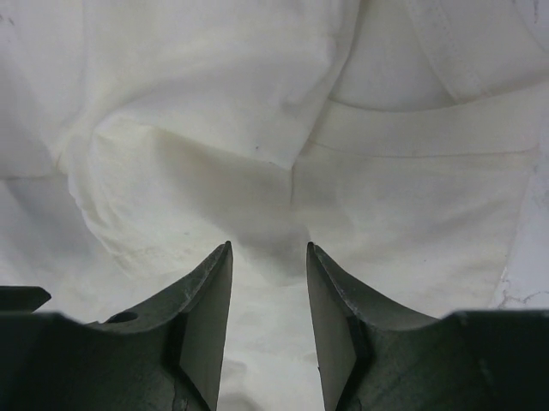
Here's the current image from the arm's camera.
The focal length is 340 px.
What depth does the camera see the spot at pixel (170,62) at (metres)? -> Close to 0.181 m.
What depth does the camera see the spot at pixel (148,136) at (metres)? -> Close to 0.202 m.
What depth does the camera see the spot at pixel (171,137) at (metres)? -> Close to 0.199 m.
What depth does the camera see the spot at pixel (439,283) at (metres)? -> Close to 0.168 m.
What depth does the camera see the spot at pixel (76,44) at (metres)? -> Close to 0.202 m.
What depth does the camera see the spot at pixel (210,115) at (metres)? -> Close to 0.179 m.
